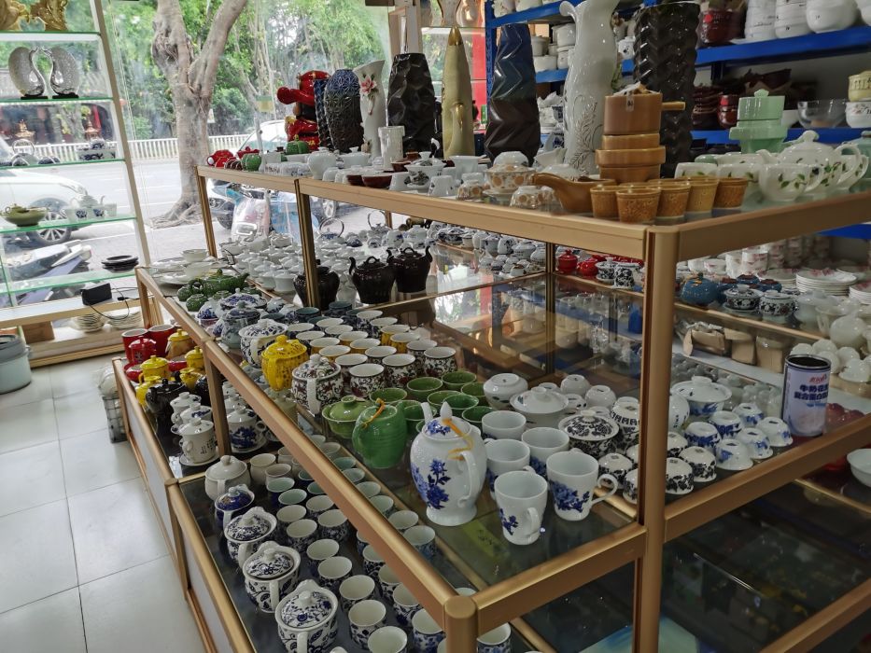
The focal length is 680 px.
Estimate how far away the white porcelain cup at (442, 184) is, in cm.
139.9
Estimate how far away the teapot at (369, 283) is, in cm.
214.8
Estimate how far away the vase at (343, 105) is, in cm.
259.7
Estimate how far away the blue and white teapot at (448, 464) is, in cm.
97.3
